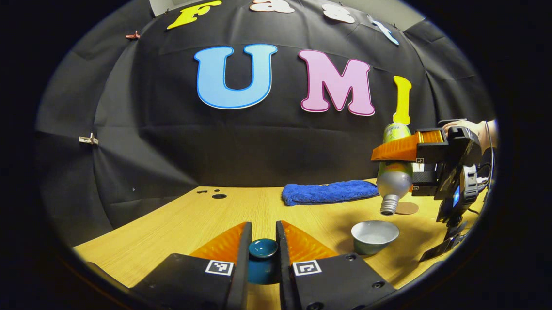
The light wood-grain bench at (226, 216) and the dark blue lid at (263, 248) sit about 288 millimetres from each other.
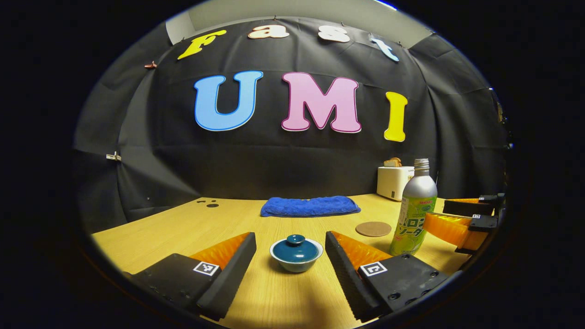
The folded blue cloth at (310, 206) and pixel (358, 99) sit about 582 millimetres from each other.
